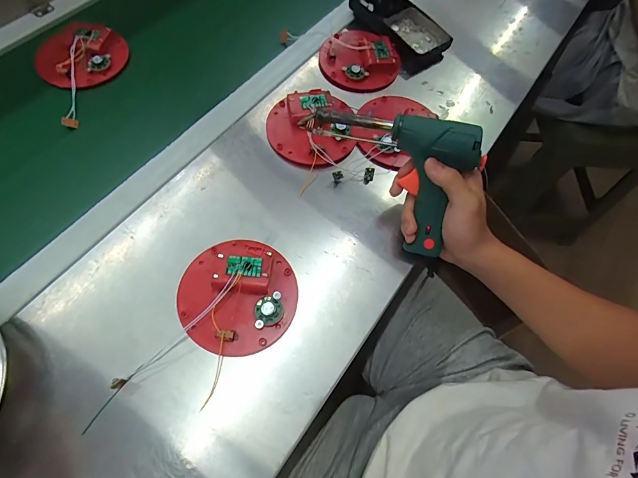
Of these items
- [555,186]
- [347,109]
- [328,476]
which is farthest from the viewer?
[555,186]

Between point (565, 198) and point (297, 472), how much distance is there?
1.15m

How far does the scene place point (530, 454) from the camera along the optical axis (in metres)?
0.30

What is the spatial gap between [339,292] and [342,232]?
7.4 cm

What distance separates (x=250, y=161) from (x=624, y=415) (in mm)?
422

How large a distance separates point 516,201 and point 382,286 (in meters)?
0.95

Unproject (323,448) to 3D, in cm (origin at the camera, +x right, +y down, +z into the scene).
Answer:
(0.6, 26.6, 45.8)

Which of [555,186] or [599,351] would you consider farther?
[555,186]

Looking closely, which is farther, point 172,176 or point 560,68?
point 560,68

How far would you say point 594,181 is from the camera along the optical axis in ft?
3.55

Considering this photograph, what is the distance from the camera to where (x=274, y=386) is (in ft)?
1.15

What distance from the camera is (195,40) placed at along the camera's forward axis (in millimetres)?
1283

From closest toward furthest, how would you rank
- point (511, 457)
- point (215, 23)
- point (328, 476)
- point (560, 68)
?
1. point (511, 457)
2. point (328, 476)
3. point (560, 68)
4. point (215, 23)

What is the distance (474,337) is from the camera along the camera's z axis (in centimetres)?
51.1

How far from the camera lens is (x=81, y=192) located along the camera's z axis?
53.4 cm

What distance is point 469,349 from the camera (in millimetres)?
499

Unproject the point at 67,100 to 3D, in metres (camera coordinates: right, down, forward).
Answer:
(-0.352, -0.195, 0.506)

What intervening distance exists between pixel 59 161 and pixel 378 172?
0.45 metres

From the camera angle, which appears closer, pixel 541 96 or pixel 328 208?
pixel 328 208

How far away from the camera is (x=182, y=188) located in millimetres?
441

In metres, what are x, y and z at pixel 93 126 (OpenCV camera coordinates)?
(-0.326, -0.163, 0.521)

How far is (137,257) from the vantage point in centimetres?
39.5

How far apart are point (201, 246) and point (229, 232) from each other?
0.115 feet
